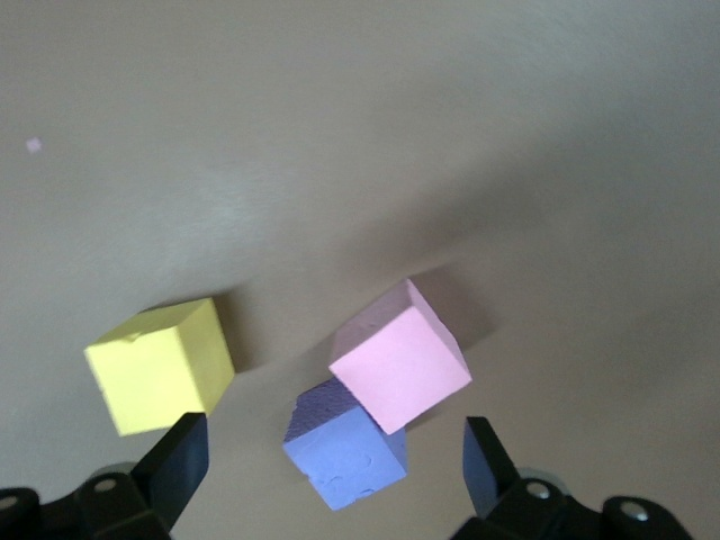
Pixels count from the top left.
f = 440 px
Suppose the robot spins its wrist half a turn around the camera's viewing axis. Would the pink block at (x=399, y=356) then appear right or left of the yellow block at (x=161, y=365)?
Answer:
left
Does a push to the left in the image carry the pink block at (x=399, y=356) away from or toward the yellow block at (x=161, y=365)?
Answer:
toward
